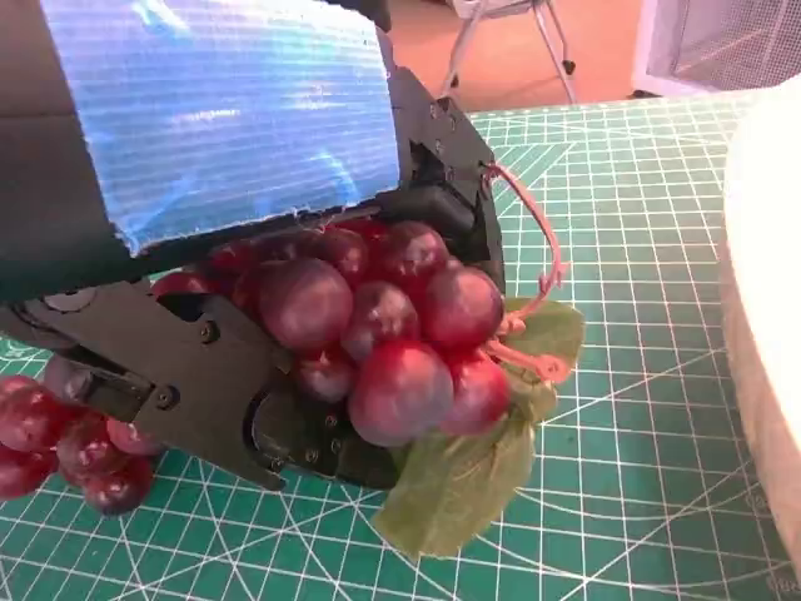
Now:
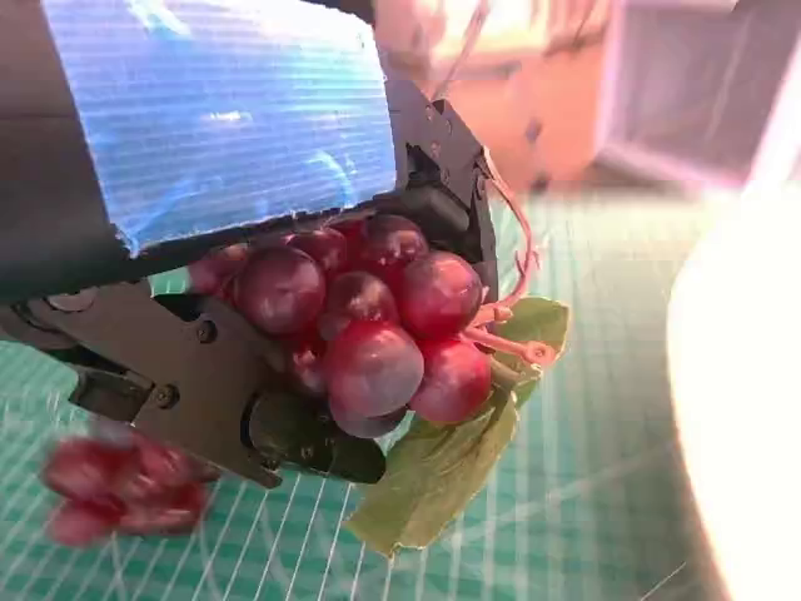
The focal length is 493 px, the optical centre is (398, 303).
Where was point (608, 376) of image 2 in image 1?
[646, 282]
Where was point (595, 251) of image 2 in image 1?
[631, 149]
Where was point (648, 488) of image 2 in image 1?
[695, 406]
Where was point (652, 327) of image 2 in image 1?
[700, 227]
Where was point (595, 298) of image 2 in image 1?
[630, 199]
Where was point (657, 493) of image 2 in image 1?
[706, 411]
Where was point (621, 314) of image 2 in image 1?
[662, 215]
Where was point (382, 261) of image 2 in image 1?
moved
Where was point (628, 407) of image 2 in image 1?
[670, 316]
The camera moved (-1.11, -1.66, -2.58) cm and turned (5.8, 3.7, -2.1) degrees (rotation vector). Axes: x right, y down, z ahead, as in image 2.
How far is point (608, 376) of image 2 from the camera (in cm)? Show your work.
In image 1: (646, 282)
Lens distortion: small
With the camera's turn undone = (646, 282) rotated by (-5.8, -3.7, 2.1) degrees = (607, 340)
Parallax in y = 340 - 376 = -36 px
Pixels from centre = 340 - 303 = 37 px
Depth = (focal length * move down - pixels from centre * move ahead) / parallax = (493 * (-1.66) - 37 * (-2.58)) / (-36) = (-818.38 - (-95.46)) / (-36) = -722.92 / (-36) = 20.1 cm
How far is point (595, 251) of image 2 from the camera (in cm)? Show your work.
In image 1: (631, 149)
Lens distortion: small
With the camera's turn undone = (631, 149) rotated by (-5.8, -3.7, 2.1) degrees = (592, 213)
Parallax in y = 213 - 251 = -38 px
Pixels from centre = 213 - 303 = -90 px
Depth = (focal length * move down - pixels from centre * move ahead) / parallax = (493 * (-1.66) - (-90) * (-2.58)) / (-38) = (-818.38 - 232.2) / (-38) = -1050.58 / (-38) = 27.6 cm
